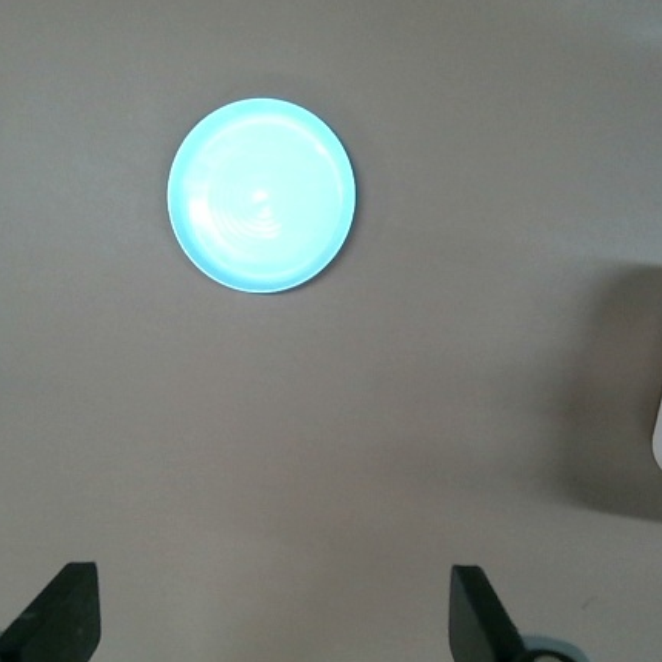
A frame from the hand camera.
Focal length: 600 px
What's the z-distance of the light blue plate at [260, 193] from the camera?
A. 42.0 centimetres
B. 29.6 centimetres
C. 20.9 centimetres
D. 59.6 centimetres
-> D.
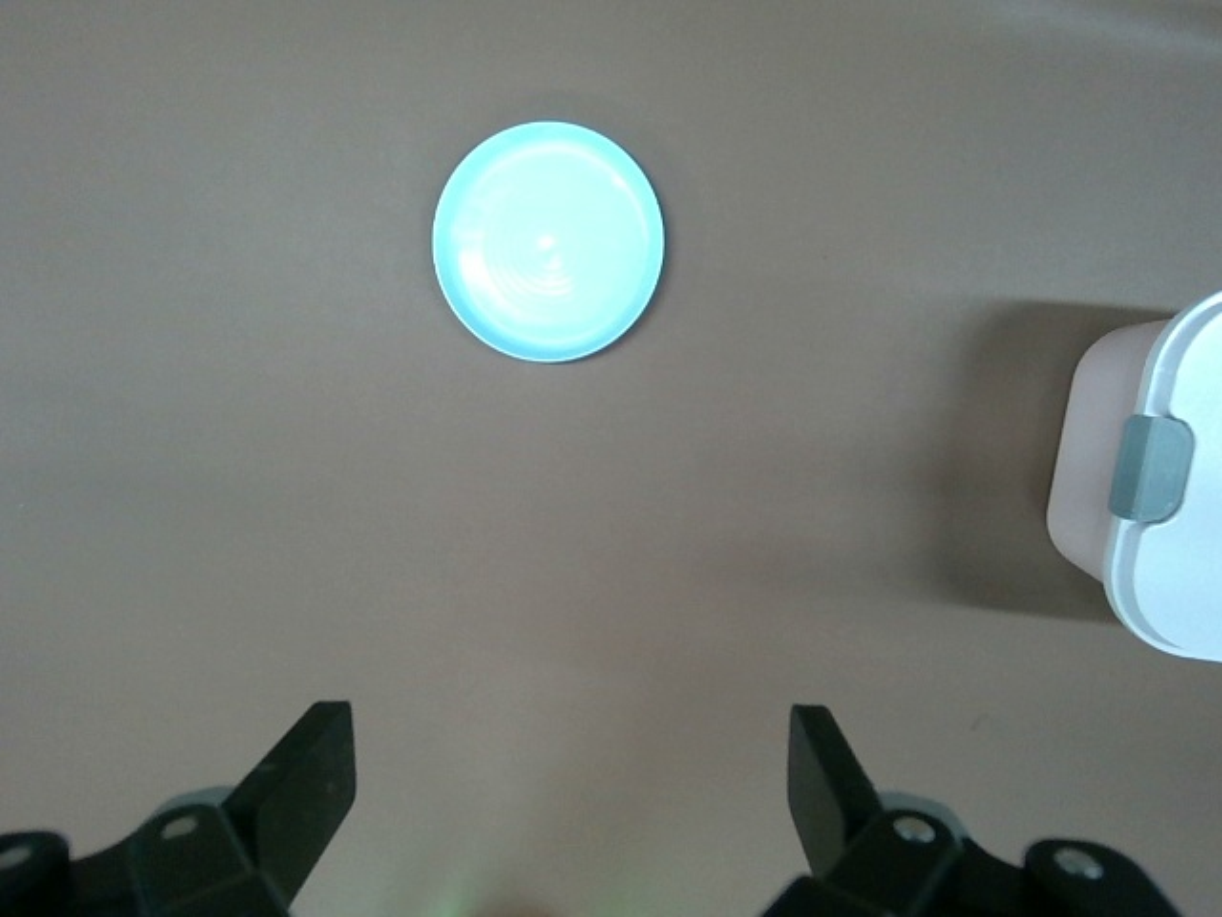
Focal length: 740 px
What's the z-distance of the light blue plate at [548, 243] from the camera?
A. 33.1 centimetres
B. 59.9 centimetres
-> B.
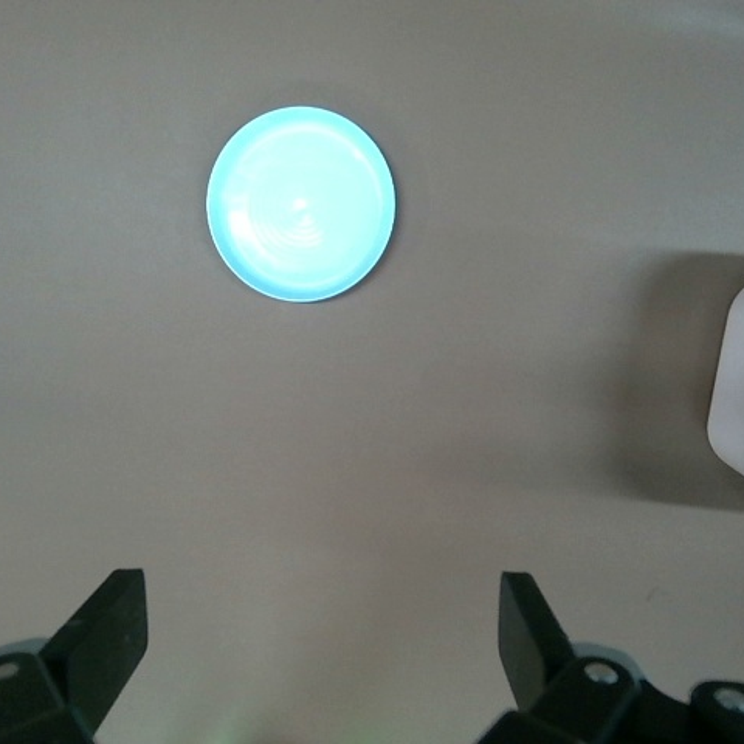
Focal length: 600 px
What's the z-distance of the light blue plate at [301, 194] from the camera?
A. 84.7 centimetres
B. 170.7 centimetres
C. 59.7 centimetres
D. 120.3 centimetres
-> C.
